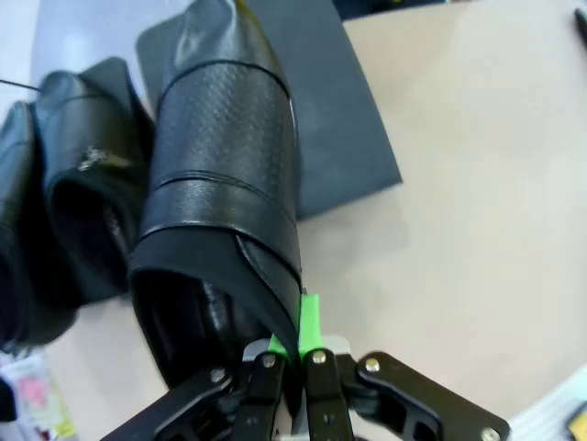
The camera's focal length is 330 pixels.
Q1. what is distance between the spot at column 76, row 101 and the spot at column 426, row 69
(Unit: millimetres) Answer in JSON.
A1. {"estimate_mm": 420}

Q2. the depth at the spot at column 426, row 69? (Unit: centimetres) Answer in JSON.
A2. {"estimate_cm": 39.2}

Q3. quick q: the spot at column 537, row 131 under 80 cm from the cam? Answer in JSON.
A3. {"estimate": true}

